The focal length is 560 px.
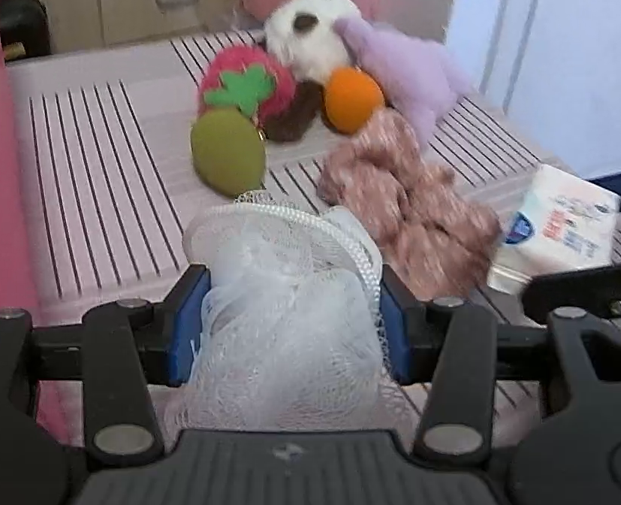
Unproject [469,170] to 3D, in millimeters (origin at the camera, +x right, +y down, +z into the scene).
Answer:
(105, -51, 357)

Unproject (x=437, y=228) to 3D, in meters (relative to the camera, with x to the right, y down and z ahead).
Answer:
(0.065, -0.011, 0.285)

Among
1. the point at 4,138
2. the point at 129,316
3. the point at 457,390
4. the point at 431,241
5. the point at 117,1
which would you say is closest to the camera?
the point at 457,390

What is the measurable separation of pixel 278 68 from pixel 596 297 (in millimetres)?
259

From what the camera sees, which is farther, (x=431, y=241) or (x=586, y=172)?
(x=586, y=172)

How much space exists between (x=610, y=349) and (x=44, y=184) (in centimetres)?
30.5

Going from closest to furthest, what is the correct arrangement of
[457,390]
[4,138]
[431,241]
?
[457,390] → [4,138] → [431,241]

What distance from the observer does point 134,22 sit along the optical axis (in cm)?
108.4

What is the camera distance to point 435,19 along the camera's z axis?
0.687 meters

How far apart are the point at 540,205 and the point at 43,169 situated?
0.275m

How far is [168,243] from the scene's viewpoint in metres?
0.285

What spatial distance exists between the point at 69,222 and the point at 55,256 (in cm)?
2.6

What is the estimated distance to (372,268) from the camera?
0.144 metres

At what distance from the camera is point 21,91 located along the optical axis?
36.9 centimetres

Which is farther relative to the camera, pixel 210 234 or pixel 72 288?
pixel 72 288

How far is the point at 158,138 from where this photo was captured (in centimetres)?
34.6

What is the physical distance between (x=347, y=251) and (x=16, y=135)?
0.939 ft

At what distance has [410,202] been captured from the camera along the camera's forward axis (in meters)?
0.292

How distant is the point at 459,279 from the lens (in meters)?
0.274

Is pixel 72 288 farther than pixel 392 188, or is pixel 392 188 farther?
pixel 392 188

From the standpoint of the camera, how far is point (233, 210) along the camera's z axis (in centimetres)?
15.5

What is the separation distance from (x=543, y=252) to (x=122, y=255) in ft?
0.649

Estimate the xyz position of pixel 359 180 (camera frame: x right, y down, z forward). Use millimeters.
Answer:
(25, -37, 286)
